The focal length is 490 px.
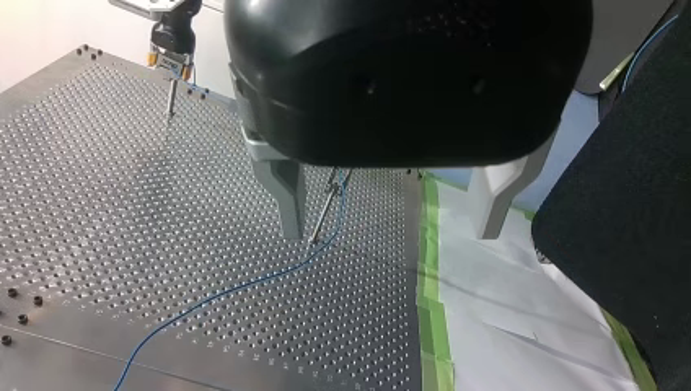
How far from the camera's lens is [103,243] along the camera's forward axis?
69.7 centimetres

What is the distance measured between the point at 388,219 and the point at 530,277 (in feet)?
1.07

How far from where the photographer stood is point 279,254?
31.54 inches

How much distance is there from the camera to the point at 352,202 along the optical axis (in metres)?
0.99

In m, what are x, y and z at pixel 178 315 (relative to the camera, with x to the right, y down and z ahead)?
(-0.226, 0.136, 0.649)

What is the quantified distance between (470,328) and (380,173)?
42.8cm

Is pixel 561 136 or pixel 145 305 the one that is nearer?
pixel 145 305

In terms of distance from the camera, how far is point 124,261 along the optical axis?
68.5cm

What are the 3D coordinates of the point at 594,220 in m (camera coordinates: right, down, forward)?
(0.512, 0.021, 1.048)

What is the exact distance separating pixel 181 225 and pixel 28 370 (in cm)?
29.9

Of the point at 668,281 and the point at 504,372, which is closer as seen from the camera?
the point at 504,372

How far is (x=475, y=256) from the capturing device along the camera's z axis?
1012 mm

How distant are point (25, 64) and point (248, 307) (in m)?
1.02

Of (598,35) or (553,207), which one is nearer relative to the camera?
(553,207)

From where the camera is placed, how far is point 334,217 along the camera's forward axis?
3.058ft

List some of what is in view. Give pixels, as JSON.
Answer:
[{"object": "thin blue cable", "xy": [235, 287]}, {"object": "slender clip-topped post", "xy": [326, 209]}]

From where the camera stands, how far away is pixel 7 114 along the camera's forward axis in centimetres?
83.0

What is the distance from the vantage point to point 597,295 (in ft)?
3.44
